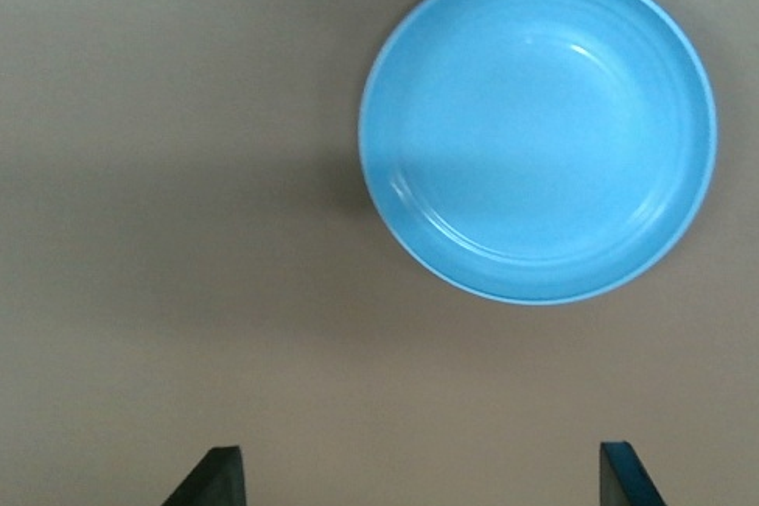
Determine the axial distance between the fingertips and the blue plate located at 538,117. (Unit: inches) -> 7.8
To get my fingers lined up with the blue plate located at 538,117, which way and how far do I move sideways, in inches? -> right 2.2
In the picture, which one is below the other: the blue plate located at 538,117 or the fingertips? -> the fingertips
